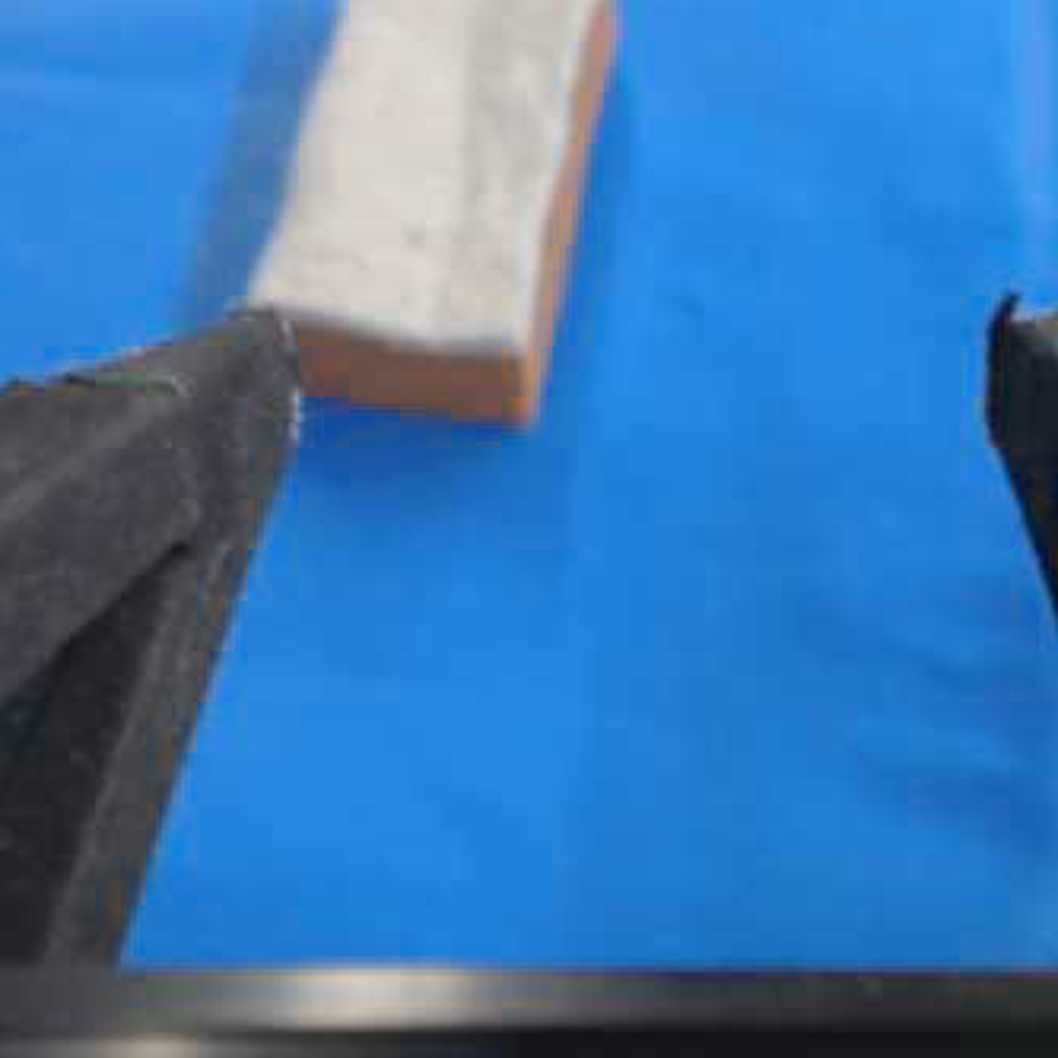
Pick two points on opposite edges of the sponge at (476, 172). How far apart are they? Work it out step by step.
True span ~ 5.7 cm
Endpoints: (297, 136), (581, 194)
Span in pixels = sqrt((581 - 297)**2 + (194 - 136)**2) = 290 px
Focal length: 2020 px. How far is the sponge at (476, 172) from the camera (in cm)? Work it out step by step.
Distance = focal length * true span / span in pixels = 2020 * 5.7 / 290 = 39.7 cm
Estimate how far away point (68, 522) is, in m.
0.118
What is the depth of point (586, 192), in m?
0.421
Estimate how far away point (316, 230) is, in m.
0.369
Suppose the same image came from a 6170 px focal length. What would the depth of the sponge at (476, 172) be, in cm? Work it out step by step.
Distance = focal length * true span / span in pixels = 6170 * 5.7 / 290 = 121.3 cm
